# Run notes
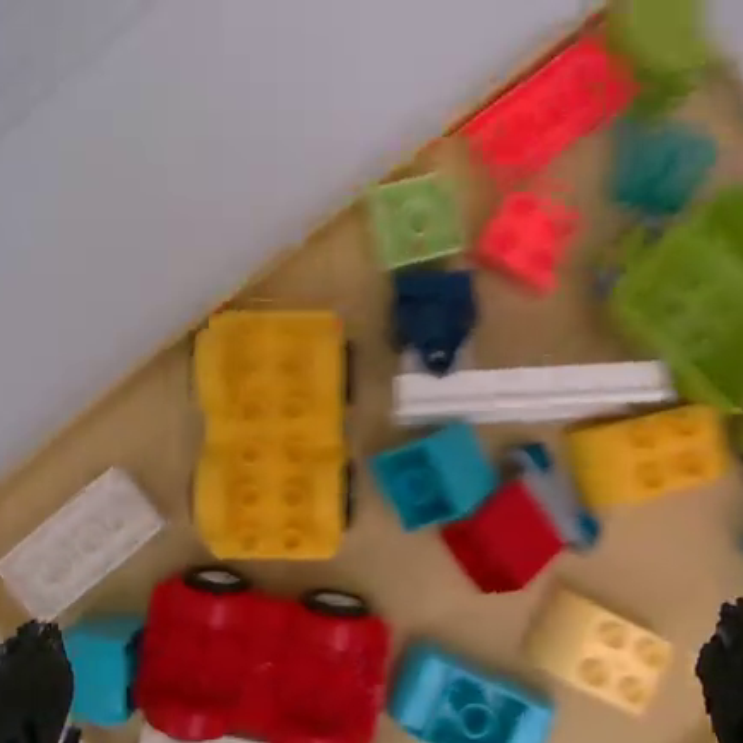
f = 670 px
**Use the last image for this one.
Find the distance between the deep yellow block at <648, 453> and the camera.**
10.5 inches

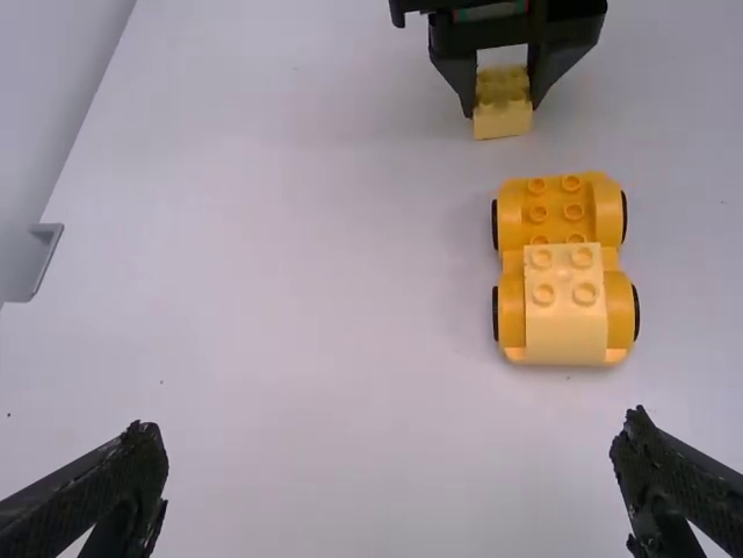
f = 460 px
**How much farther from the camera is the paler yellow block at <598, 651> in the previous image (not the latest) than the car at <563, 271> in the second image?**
3.0 inches

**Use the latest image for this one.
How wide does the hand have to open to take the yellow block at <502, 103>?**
1.1 inches

